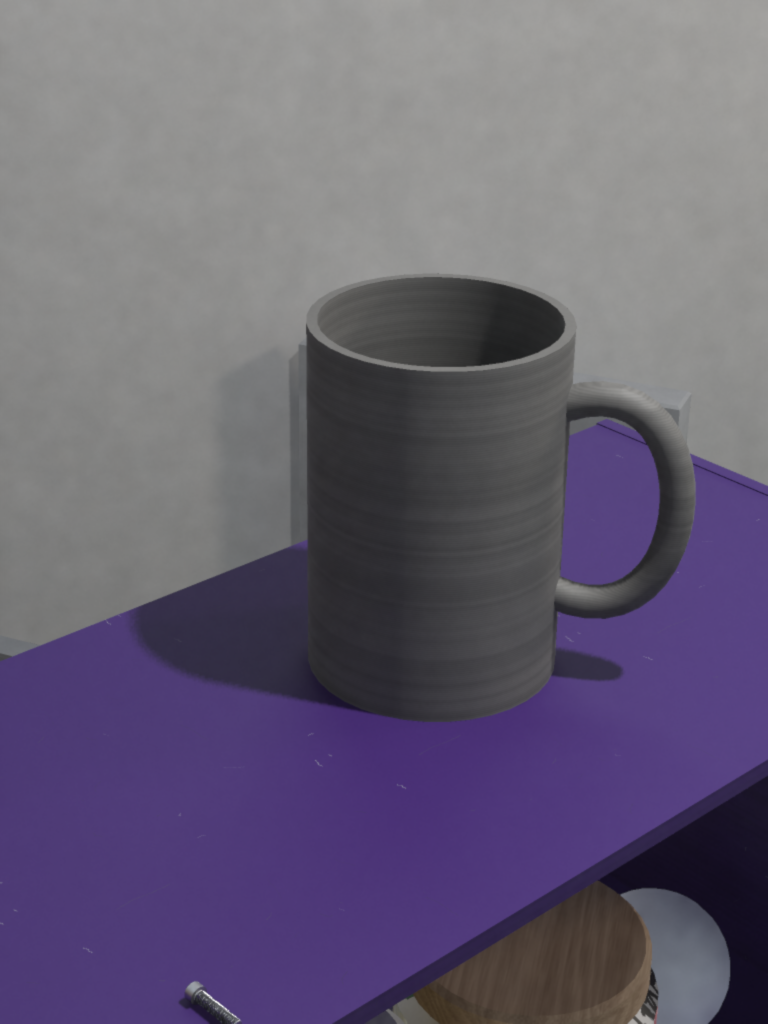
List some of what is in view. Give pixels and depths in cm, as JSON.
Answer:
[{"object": "bolt", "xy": [209, 1003], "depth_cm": 42.0}]

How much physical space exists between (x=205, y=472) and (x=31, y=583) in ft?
1.025

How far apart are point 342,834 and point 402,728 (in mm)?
52

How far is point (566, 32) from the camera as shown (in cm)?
254.1

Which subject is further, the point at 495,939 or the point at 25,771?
the point at 25,771

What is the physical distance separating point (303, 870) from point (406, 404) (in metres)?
0.122

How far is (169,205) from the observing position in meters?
2.558

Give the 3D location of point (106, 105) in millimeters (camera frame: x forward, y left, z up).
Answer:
(2482, 369, 541)

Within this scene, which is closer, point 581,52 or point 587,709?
point 587,709

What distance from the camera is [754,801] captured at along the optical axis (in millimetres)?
712

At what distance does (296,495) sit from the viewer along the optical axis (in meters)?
2.791

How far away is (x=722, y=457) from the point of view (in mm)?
2885

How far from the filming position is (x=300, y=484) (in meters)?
2.676

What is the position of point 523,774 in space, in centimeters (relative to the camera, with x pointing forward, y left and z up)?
(50.8, -3.8, -7.1)

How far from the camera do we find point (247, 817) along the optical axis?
489 mm

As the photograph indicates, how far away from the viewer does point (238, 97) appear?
2.507 meters

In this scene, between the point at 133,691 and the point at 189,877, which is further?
the point at 133,691

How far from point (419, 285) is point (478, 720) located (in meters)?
0.127
